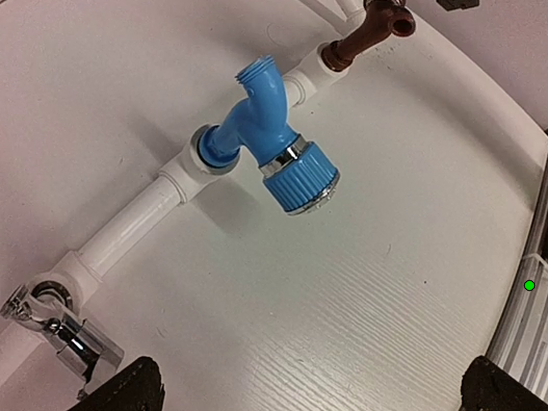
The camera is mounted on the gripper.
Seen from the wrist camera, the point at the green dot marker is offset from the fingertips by 24 cm right.
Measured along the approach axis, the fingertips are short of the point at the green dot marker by 21 cm.
